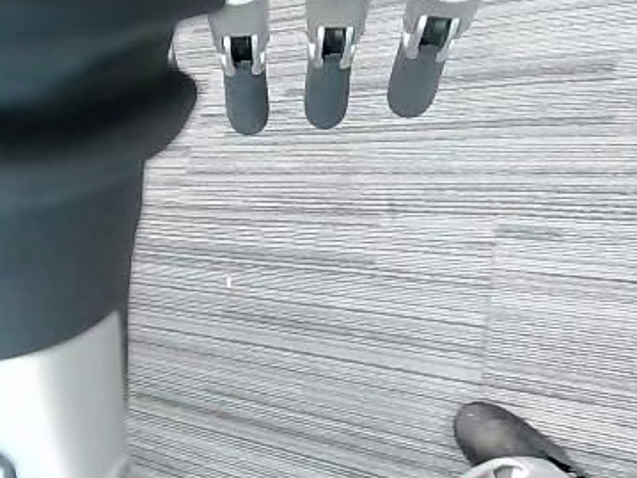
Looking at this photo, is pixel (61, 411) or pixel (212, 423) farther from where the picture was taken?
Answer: pixel (212, 423)
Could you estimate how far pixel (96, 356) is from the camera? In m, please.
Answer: 0.068 m
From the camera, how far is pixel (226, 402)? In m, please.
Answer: 0.667 m
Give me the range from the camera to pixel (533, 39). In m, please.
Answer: 0.726 m
